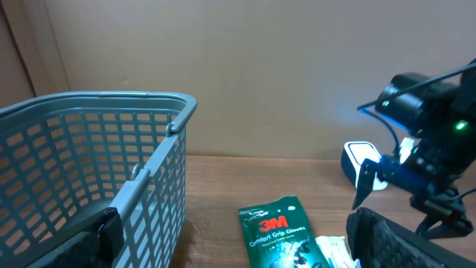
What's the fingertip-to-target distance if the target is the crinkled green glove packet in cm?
39.5 cm
